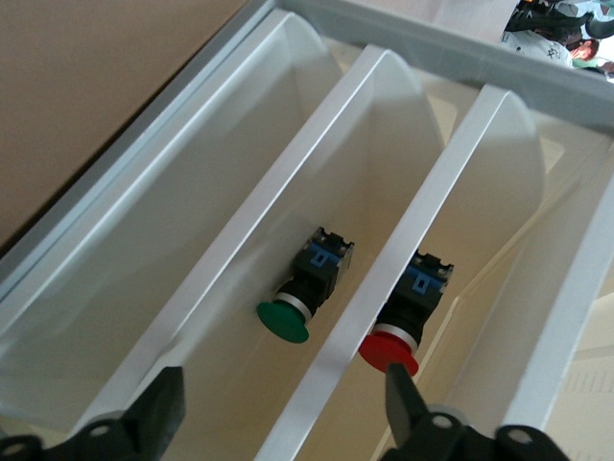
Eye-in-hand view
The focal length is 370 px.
Prompt: Trimming a strip off just one side edge, which side, right or left, would you crop to cut out the red-capped button located at (391, 348) but keep the green-capped button located at (286, 321)?
Response: Right

Prompt: To shift a digital zoom from framing the green-capped button located at (286, 321) to framing the red-capped button located at (391, 348), which horizontal direction must the view pan in the image, right or left?
Response: Right

